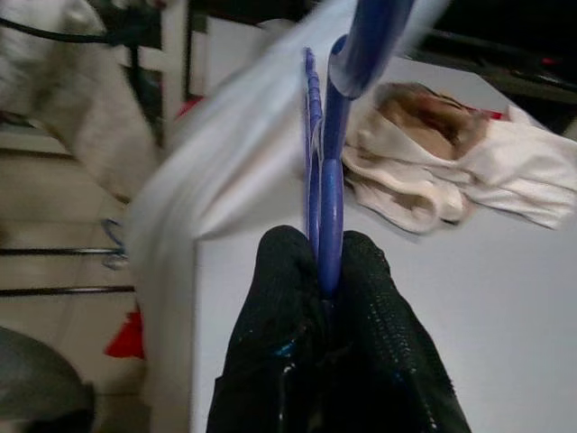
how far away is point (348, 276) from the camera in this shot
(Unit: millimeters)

75

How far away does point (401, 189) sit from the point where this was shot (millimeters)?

373

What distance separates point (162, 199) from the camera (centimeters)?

33.7

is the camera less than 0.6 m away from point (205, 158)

yes

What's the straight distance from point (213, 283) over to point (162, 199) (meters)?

0.102

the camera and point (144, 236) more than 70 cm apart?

no

